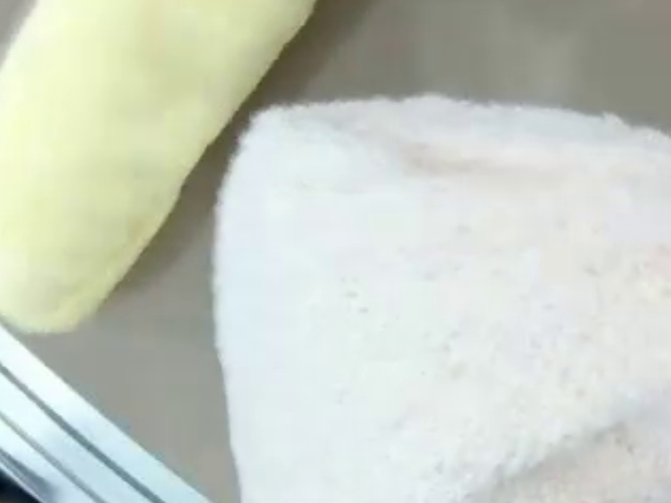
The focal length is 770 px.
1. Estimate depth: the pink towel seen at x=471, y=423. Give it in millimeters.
82 mm
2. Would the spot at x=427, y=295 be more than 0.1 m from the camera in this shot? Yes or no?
no
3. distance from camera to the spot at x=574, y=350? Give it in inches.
3.2 in
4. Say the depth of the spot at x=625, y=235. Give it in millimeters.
87 mm
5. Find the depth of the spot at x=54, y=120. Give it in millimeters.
221 mm
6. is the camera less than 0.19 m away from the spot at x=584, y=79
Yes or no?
no
